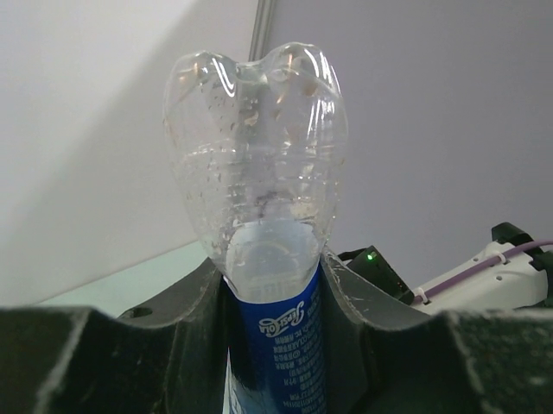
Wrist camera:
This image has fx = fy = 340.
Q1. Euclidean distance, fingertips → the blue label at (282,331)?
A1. It measures 5.7 centimetres.

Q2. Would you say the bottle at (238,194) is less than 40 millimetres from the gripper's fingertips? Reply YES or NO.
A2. NO

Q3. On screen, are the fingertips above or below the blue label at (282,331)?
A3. The fingertips appear above the blue label at (282,331) in the frame.

